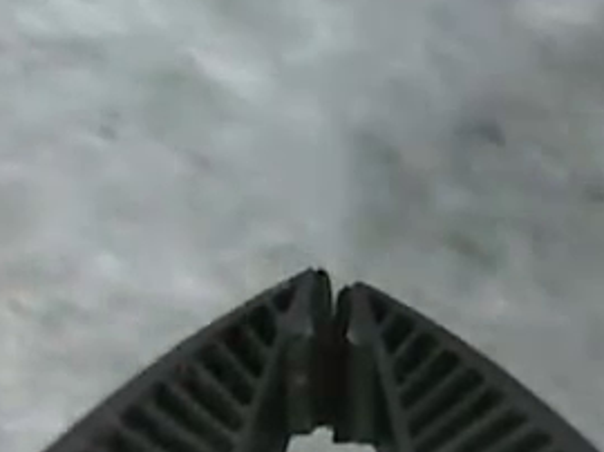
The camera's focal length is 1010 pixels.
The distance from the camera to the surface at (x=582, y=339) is 15.0 centimetres.
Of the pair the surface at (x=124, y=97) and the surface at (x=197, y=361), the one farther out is the surface at (x=124, y=97).
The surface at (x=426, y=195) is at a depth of 14.7 centimetres.
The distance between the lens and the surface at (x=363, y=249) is 14.9 centimetres.
